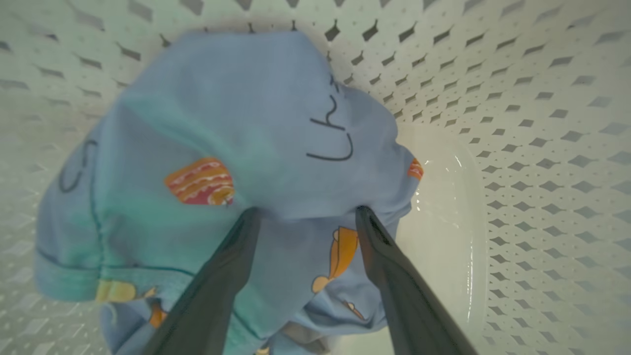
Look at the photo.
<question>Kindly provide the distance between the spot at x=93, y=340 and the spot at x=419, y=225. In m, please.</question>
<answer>Roughly 0.215 meters</answer>
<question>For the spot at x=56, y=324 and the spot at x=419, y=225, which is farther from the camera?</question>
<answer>The spot at x=419, y=225</answer>
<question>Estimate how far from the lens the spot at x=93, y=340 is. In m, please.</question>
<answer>Roughly 0.128 meters</answer>
